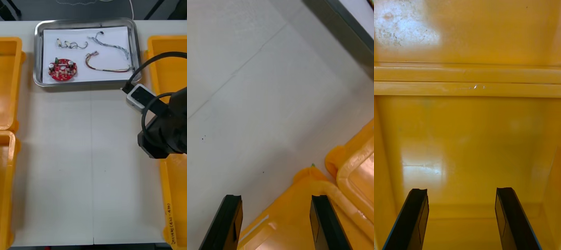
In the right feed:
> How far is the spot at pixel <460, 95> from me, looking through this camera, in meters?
approx. 0.170 m
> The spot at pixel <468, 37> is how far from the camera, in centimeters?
approx. 20.9 cm
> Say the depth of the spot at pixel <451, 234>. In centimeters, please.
approx. 29.8 cm
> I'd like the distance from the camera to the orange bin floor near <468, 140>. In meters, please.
approx. 0.261 m
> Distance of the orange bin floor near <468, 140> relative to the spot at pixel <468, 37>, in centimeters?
approx. 15.7 cm
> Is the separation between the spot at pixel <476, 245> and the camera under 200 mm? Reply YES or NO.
NO
